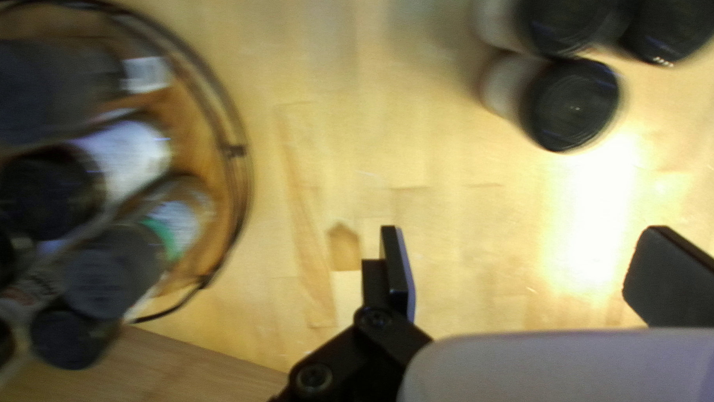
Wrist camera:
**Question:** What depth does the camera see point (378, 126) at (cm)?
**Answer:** Roughly 31.1 centimetres from the viewpoint.

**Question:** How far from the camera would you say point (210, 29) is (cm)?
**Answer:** I'd estimate 28.8 centimetres.

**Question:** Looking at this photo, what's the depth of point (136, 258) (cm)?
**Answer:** Roughly 20.7 centimetres from the viewpoint.

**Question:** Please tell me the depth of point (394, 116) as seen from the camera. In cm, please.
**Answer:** Its depth is about 30.8 centimetres.

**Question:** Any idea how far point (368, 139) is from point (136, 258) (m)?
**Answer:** 0.179 metres

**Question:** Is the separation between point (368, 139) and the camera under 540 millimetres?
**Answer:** Yep.

